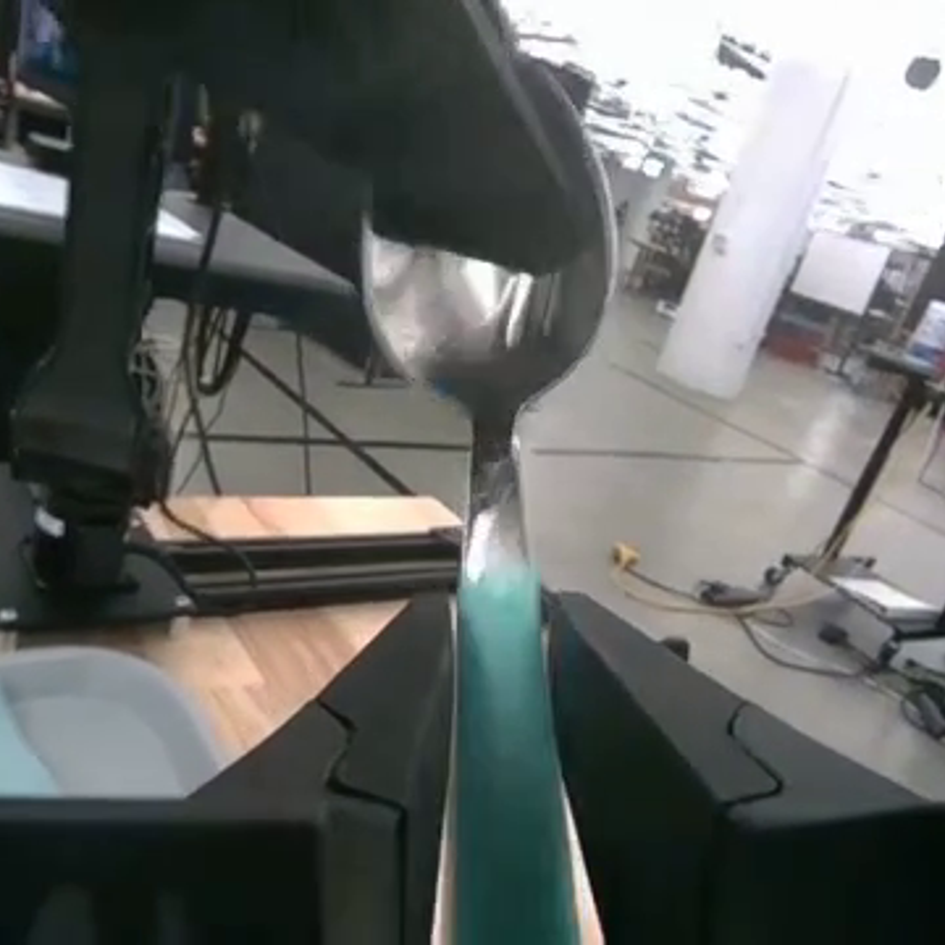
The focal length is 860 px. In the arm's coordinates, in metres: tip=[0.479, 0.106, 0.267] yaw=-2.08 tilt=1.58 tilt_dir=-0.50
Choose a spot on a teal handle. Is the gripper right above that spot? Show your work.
Teal handle: pixel (510, 893)
Going straight down, the gripper lands at: (499, 623)
Error right in the image ≈ 0.004 m
Error up in the image ≈ -0.029 m
Image right, in the arm's axes = (cos(yaw), sin(yaw)) = (cos(-2.08), sin(-2.08)) = (-0.487, -0.873)
Image up, in the arm's axes = (-sin(yaw), cos(yaw)) = (0.873, -0.487)
Move = error right * image right + error up * image up = 0.004 * (-0.487, -0.873) + (-0.029) * (0.873, -0.487) = (-0.027, 0.011) m
Target = tip + move = (0.479, 0.106) + (-0.027, 0.011) = (0.452, 0.117) m
Length of the move = sqrt((-0.027)^2 + 0.011^2) = 0.029 m
Lined up (within 0.02 m)? 0.029 >= 0.02, so no
